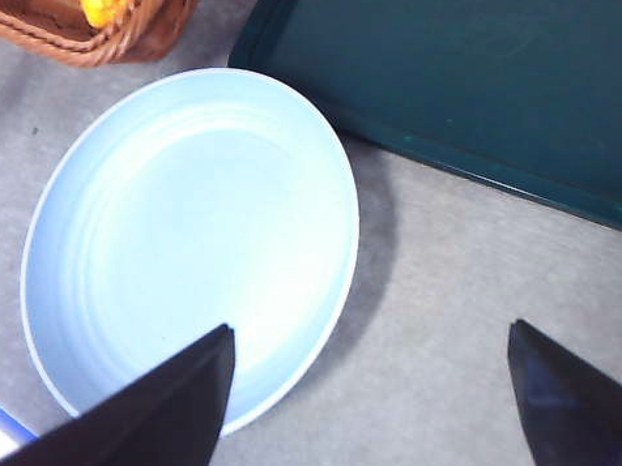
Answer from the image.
the flat black tray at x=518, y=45 left or right of hand:
right
left or right from the jaws to the light blue plate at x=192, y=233:
left
depth of the light blue plate:
33.2cm
Up or down in image to aim the jaws at the flat black tray:
up
